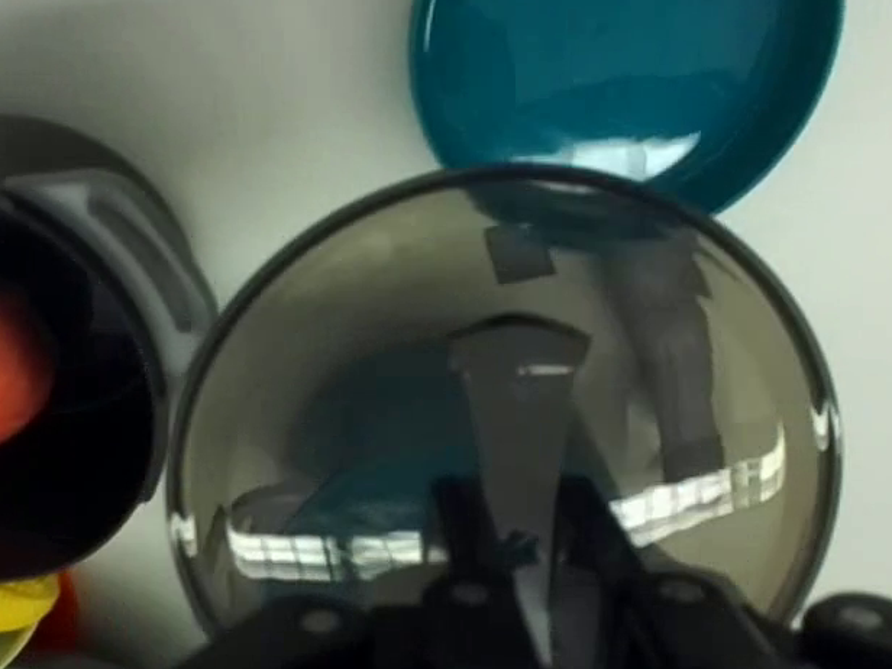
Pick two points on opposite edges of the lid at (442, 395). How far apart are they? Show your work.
True size: about 10.7 cm
Edges: (181, 401), (831, 387)
Apparent size = sqrt((831 - 181)^2 + (401 - 387)^2) = 650 px
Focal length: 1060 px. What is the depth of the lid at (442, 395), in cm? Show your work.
Distance = focal length * true size / apparent size = 1060 * 10.7 / 650 = 17.4 cm
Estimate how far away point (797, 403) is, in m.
0.175
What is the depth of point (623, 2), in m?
0.296
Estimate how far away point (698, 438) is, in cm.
17.2
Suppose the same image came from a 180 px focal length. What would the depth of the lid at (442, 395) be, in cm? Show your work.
Distance = focal length * true size / apparent size = 180 * 10.7 / 650 = 3.0 cm
